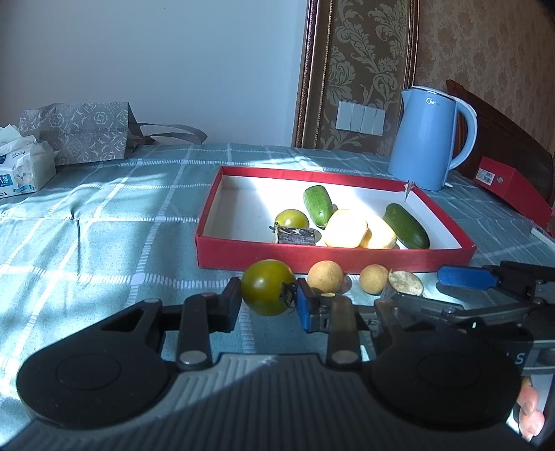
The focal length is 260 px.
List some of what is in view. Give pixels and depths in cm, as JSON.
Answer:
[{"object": "green tomato", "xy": [267, 291], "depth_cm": 13.4}, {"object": "bench", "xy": [104, 243], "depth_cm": 22.8}]

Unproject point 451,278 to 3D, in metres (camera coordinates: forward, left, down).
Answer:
(0.183, -0.161, 0.051)

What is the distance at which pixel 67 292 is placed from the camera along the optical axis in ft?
0.534

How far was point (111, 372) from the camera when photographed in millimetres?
46

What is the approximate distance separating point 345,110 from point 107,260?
726mm

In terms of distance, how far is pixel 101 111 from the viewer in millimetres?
396

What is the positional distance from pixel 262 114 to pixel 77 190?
1.797ft

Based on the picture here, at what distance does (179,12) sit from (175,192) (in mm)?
600

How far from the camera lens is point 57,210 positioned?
0.266m

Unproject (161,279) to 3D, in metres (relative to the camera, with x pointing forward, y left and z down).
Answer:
(0.200, 0.090, 0.049)

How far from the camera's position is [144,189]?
1.166 ft

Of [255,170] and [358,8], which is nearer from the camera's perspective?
[255,170]

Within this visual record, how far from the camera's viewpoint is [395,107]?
28.72 inches

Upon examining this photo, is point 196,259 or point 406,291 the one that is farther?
point 196,259

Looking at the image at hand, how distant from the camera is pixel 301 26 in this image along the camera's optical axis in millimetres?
578

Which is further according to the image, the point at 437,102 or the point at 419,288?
the point at 437,102

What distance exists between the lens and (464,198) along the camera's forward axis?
50.4 centimetres

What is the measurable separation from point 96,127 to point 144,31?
386 millimetres
